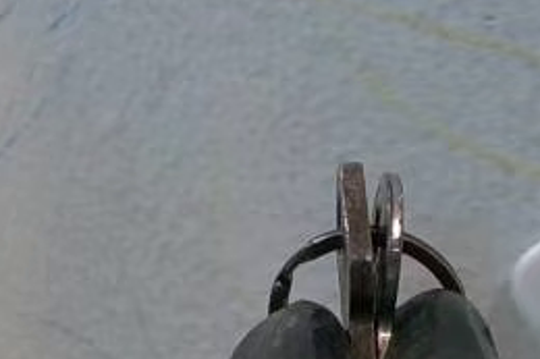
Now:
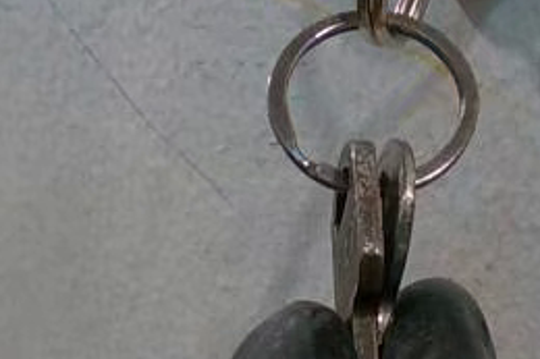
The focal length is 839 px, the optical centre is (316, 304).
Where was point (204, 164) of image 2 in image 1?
out of view
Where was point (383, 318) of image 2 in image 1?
on the gripper
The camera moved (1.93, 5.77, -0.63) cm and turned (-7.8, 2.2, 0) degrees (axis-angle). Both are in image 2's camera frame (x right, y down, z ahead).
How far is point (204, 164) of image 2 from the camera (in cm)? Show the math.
Match in image 1: out of view, so can't triangulate
Depth ~ 17.0 cm
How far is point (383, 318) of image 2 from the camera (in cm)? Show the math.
Match in image 1: it moves with the camera, so can't triangulate
Depth ~ 10.8 cm
